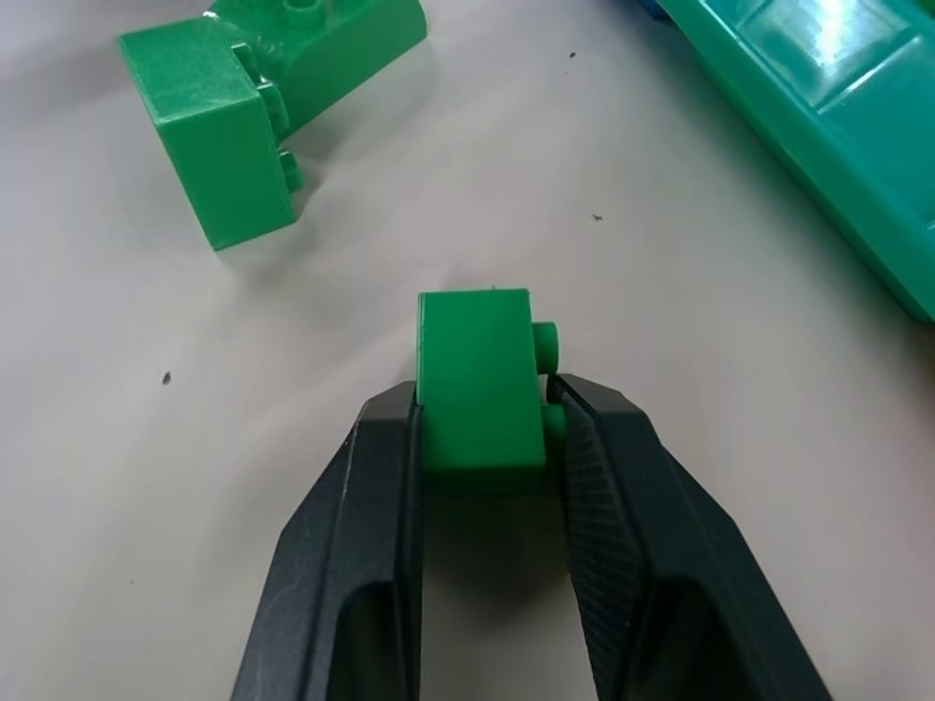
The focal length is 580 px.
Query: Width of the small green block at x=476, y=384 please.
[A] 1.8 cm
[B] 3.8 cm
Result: A
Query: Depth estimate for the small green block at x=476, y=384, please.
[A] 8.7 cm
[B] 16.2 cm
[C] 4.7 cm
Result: A
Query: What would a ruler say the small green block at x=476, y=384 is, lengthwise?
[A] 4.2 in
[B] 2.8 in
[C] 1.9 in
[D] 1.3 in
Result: D
